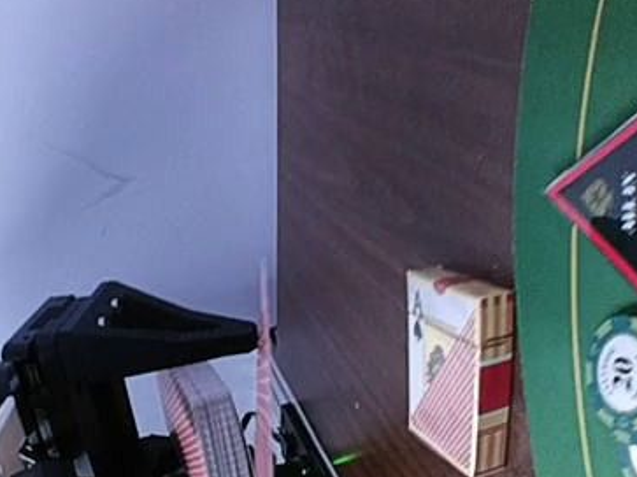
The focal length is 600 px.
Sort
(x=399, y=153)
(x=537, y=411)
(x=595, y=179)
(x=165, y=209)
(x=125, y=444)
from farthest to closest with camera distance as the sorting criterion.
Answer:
(x=165, y=209), (x=399, y=153), (x=125, y=444), (x=537, y=411), (x=595, y=179)

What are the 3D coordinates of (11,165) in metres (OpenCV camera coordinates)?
(-0.300, -0.074, 0.529)

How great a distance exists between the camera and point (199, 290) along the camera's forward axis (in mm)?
664

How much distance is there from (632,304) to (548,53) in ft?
0.321

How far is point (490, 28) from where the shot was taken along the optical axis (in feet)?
0.804

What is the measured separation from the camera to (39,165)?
1.774 ft

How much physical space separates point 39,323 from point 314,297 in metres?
0.301

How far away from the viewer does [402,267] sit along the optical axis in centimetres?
35.4

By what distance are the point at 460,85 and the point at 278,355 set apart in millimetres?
433

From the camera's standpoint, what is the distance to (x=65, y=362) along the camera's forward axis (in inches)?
8.29

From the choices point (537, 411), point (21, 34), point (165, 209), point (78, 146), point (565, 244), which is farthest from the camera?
point (165, 209)

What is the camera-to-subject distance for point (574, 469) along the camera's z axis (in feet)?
0.719

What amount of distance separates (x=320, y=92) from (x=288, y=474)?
0.355m

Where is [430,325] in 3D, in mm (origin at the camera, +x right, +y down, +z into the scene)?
(56, 42, 288)

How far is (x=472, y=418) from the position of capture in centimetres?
26.1

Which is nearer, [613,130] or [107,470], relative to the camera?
[613,130]

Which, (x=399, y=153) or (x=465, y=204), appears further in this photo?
(x=399, y=153)

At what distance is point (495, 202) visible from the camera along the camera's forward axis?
0.262m

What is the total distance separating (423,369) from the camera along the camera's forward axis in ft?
0.985

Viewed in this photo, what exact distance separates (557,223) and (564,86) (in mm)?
53

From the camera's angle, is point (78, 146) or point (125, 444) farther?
point (78, 146)

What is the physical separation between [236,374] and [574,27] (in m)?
0.632

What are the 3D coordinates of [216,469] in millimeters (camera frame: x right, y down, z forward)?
(-37, 86, 209)
